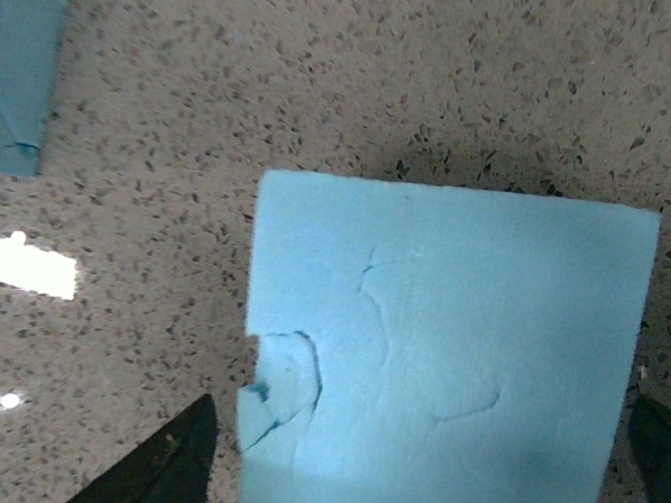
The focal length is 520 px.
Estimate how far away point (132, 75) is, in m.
0.14
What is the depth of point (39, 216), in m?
0.15
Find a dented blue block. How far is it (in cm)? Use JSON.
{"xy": [445, 331], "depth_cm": 7.8}
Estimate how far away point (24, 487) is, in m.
0.16
